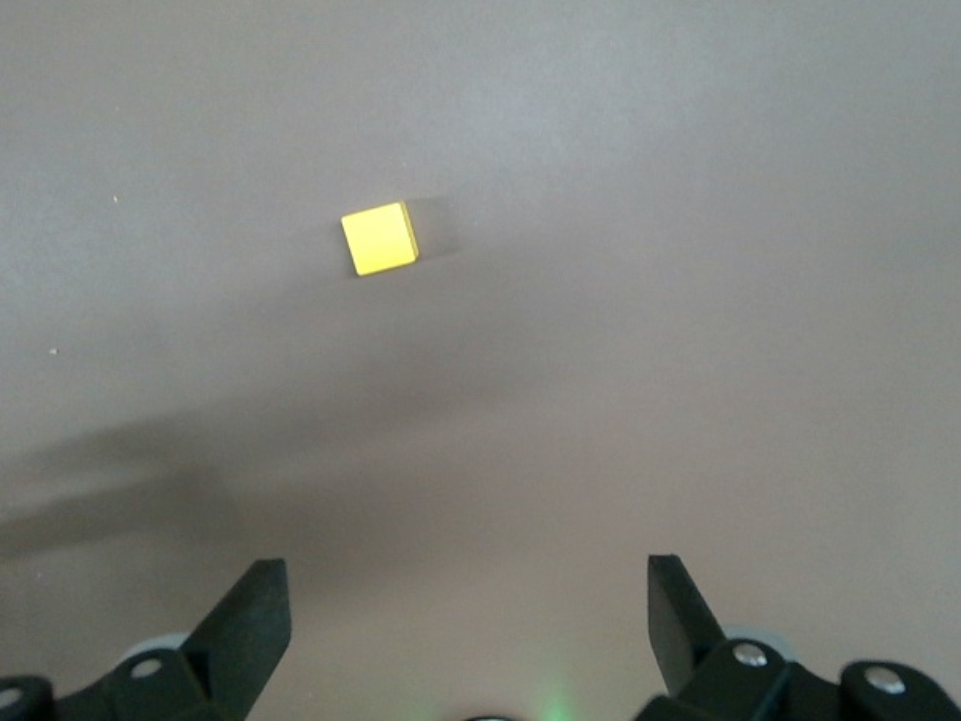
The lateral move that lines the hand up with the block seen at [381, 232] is 9.2cm to the left.
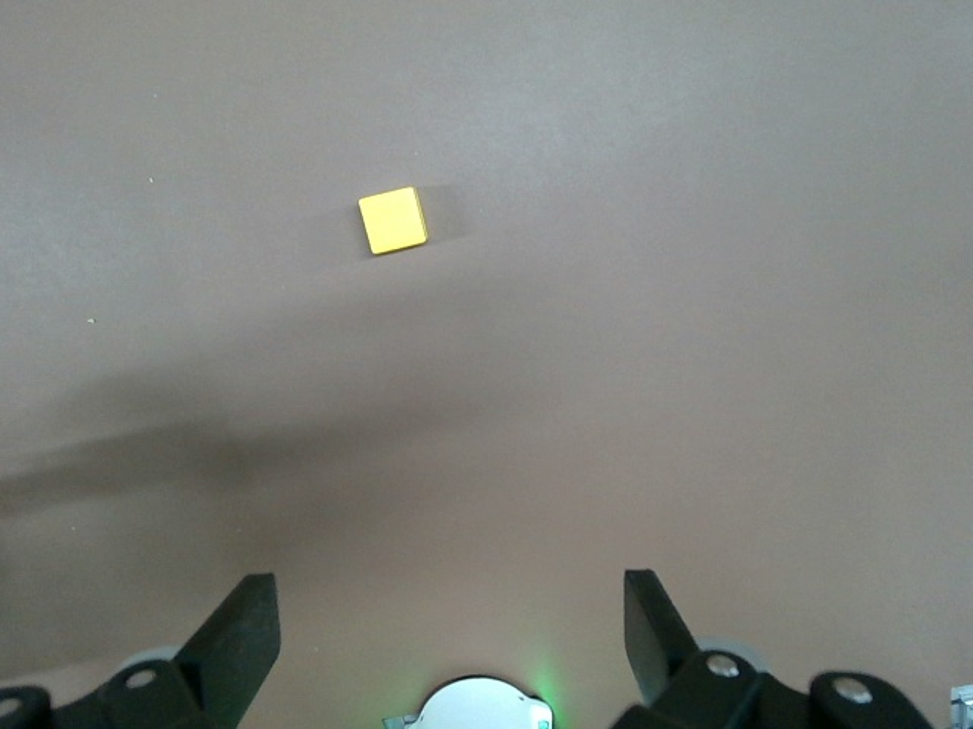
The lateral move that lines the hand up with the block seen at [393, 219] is 7.4cm to the left.
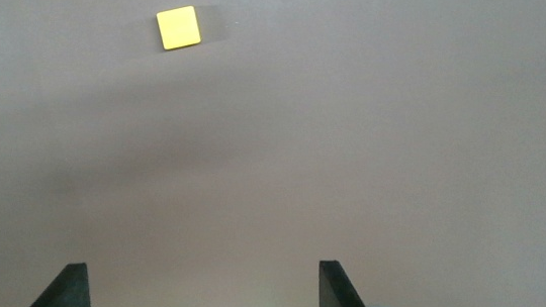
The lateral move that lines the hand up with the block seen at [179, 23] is 5.5cm to the left.
